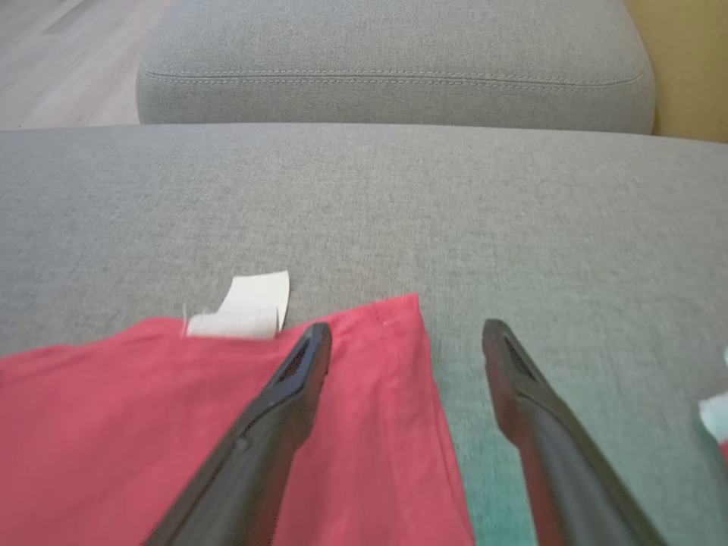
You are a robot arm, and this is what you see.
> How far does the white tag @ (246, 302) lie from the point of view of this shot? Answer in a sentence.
The white tag @ (246, 302) sits 6.3 inches from the camera.
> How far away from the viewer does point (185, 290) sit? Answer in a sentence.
The range from the camera to point (185, 290) is 6.6 inches.
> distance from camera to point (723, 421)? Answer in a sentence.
Along the camera's viewing axis, point (723, 421) is 4.0 inches out.
